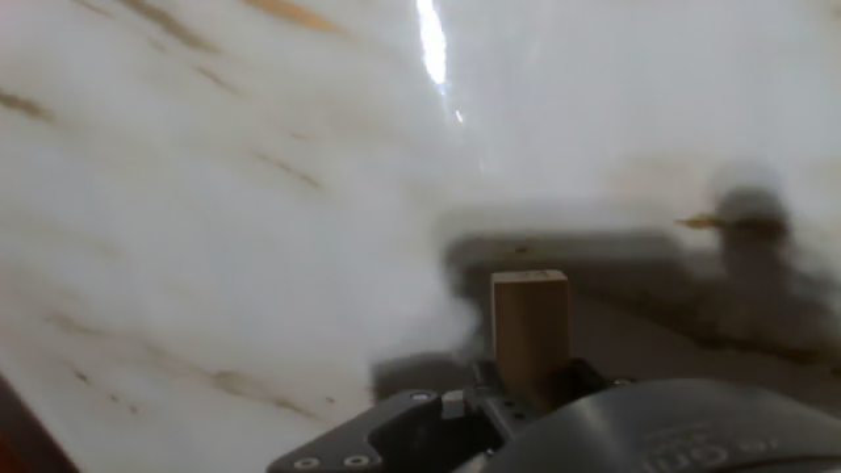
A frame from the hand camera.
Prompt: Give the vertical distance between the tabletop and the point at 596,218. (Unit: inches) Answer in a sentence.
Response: Relative to the tabletop, the height of the point at 596,218 is 0.0 inches.

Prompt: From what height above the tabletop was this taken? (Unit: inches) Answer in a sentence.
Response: The lens's height over the tabletop is 9.6 inches.

